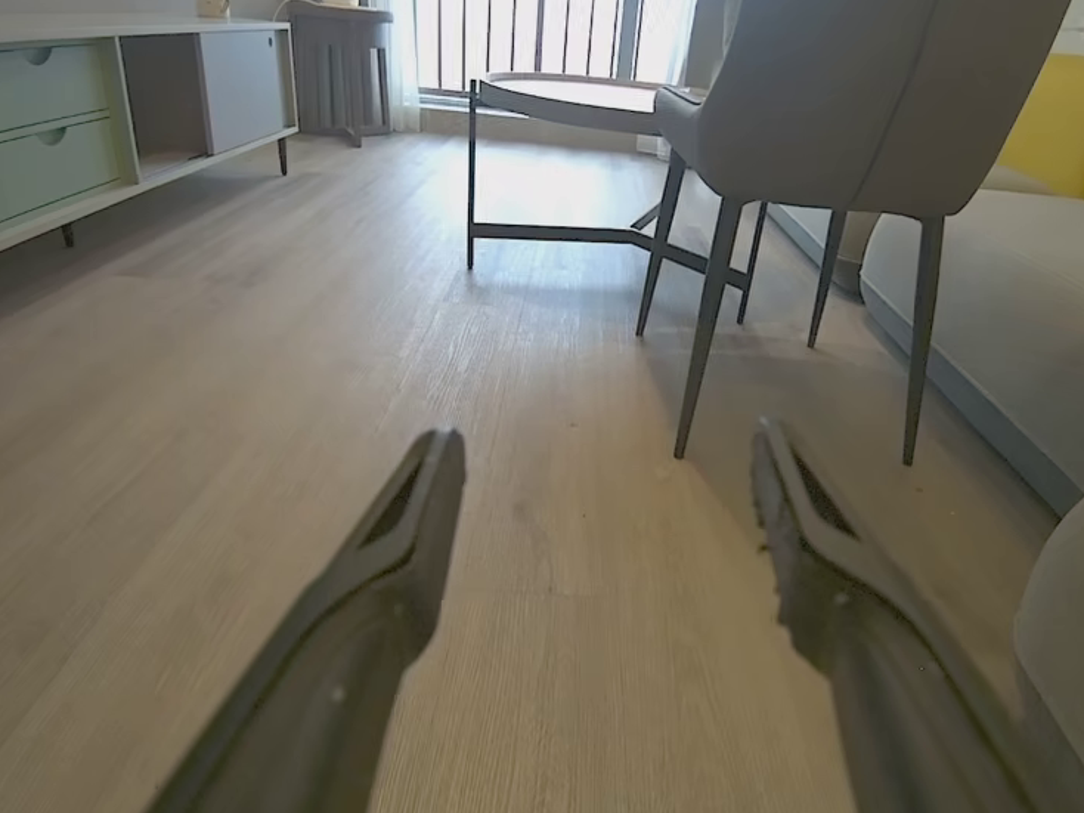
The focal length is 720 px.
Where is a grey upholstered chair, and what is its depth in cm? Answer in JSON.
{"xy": [867, 22], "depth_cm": 87.2}
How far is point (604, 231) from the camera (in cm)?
185.4
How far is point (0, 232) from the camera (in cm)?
128.9
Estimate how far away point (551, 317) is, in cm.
163.8
